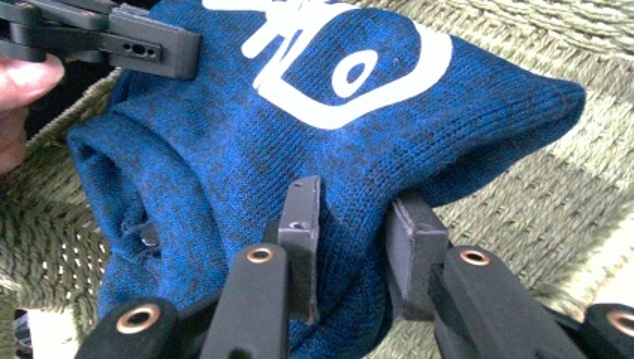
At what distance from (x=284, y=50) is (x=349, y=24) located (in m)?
0.031

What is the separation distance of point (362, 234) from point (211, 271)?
6.7 cm

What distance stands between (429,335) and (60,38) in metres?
0.227

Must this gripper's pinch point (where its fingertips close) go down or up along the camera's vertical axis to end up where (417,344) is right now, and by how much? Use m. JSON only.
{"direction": "down", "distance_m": 0.087}

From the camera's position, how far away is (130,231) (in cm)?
17.1

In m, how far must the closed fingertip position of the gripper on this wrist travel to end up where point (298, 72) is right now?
0.053

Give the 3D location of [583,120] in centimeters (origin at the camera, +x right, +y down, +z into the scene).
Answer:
(17.3, -3.8, 20.9)

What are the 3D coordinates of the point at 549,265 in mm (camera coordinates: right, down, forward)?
(128, 47, 177)

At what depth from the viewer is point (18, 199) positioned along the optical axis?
0.222 meters

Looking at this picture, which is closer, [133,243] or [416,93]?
[416,93]

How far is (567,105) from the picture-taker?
0.083m

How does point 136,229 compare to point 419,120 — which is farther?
point 136,229

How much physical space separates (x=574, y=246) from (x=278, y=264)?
0.188 meters

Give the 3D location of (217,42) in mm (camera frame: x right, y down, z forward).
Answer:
(-51, -71, 167)

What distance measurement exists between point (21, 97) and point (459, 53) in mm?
173

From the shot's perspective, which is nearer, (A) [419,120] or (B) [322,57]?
(A) [419,120]

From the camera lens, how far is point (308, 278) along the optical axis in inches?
2.87

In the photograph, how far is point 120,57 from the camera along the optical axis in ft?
0.500

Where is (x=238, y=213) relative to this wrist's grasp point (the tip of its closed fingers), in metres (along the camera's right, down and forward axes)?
(-0.037, 0.006, 0.006)

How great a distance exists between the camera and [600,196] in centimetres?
18.4

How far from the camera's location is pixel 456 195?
0.100 meters

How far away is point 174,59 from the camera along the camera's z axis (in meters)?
0.160

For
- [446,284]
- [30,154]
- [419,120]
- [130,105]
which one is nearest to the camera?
[446,284]

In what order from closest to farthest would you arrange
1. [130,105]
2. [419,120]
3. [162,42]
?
[419,120], [162,42], [130,105]

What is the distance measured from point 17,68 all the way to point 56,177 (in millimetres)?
124

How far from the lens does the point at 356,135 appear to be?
0.094 m

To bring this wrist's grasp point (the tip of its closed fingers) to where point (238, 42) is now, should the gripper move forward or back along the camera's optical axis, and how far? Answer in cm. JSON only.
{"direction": "forward", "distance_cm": 4.9}
